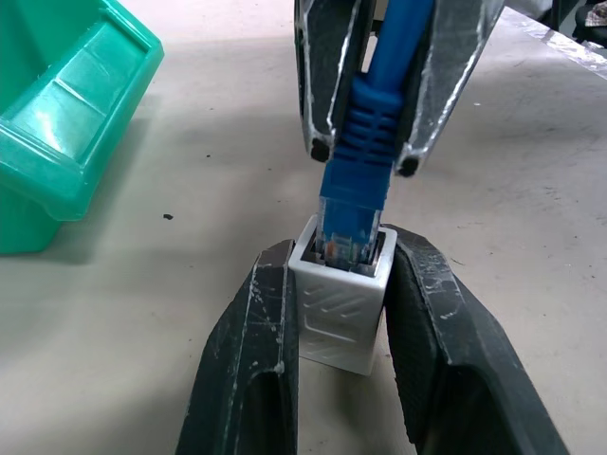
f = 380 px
pixel 440,429 vs pixel 42,410 farther:
Pixel 42,410.
the white coupler at 340,305 depth (from camera):
0.079 m.
pixel 195,295 farther than pixel 144,410 by:
0.022 m.
pixel 81,395 camera depth:
0.087 m.
pixel 51,172 depth from viewpoint:
0.098 m.
measured depth of pixel 594,371:
0.088 m.
